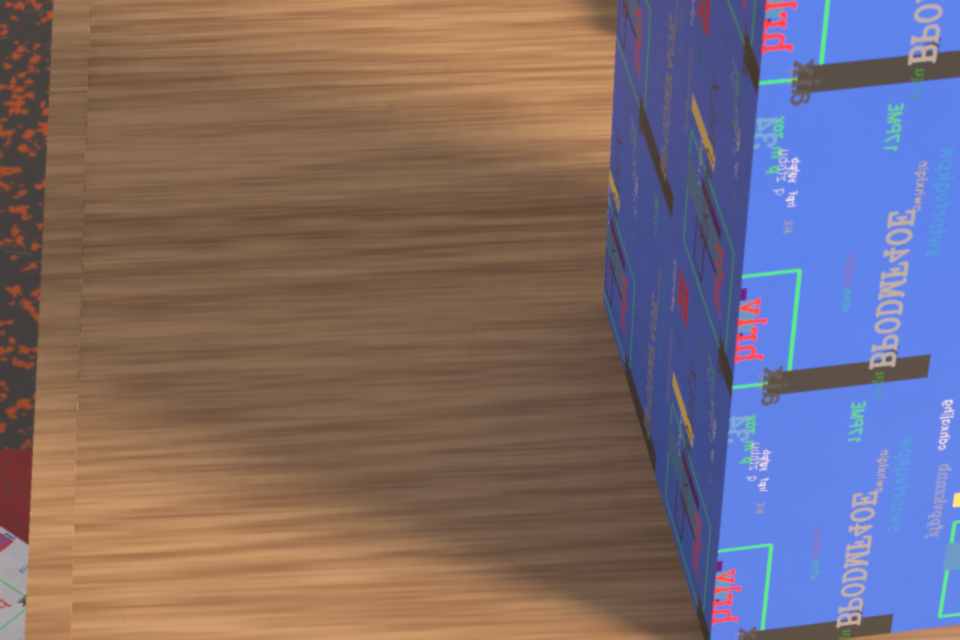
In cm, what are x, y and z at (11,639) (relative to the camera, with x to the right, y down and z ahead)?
(-14.4, 9.8, 99.5)

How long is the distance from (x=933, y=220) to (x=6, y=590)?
0.563 m

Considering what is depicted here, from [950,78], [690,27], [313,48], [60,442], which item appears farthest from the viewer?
[313,48]

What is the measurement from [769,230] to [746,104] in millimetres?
22

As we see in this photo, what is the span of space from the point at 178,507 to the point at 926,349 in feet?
0.482

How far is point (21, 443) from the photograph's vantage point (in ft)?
7.432

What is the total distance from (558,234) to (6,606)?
0.410 meters

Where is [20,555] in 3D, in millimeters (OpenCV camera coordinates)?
(-145, 74, 1021)

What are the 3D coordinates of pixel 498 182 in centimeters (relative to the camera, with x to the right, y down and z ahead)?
(0.4, -2.8, 65.5)

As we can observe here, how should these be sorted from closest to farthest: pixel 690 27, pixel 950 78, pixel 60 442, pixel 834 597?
pixel 950 78
pixel 690 27
pixel 834 597
pixel 60 442

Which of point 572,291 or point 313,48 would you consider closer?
point 572,291

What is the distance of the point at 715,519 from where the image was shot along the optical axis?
54.3 cm

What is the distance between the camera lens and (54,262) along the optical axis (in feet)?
2.085

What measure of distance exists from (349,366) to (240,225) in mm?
46

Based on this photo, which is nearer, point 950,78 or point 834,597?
point 950,78

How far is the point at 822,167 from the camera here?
0.488 meters

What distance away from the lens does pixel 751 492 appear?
1.755ft

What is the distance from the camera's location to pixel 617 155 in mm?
596

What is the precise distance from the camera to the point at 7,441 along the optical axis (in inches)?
89.24

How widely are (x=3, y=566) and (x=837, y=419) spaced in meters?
0.536

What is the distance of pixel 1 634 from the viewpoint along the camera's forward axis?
99.6 cm

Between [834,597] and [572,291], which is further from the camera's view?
[572,291]

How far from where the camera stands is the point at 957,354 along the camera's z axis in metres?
0.521
